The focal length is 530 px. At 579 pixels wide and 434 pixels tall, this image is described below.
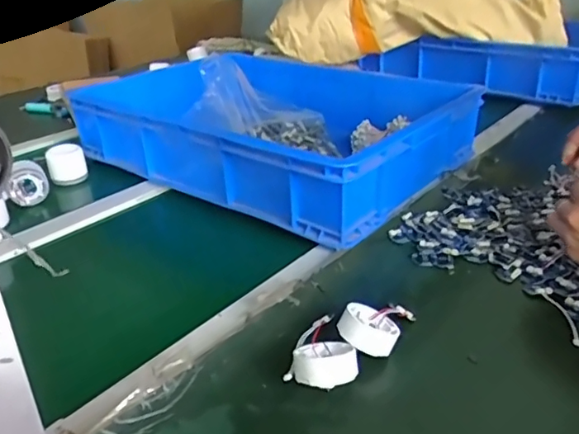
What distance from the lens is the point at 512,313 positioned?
0.56 m

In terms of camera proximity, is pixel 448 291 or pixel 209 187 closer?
pixel 448 291

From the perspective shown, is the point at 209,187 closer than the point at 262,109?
Yes

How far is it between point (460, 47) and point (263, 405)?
1.03 m

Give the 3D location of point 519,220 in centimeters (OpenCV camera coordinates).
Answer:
(29.8, 0.5, 69.1)

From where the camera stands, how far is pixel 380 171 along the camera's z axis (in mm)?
675

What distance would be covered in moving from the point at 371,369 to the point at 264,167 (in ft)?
0.98

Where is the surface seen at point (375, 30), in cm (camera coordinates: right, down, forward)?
(20.3, -44.2, 126.1)

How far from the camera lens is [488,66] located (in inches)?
46.19

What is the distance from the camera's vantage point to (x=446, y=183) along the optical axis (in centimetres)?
79.7

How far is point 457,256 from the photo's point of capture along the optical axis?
0.65 meters

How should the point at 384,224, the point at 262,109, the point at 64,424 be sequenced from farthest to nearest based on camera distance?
1. the point at 262,109
2. the point at 384,224
3. the point at 64,424

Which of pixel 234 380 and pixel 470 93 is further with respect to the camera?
pixel 470 93

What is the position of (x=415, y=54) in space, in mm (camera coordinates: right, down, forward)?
(310, -398, 1309)

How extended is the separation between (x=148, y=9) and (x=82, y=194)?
1704mm

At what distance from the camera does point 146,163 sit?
0.85m

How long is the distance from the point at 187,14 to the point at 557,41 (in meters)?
1.64

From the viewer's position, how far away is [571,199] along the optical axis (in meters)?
0.58

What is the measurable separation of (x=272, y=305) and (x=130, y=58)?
2135 mm

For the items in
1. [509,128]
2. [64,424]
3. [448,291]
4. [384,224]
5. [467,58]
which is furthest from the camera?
[467,58]

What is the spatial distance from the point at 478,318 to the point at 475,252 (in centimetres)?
11.9

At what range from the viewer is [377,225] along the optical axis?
0.68 metres

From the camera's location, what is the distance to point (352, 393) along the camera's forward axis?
46.6 cm
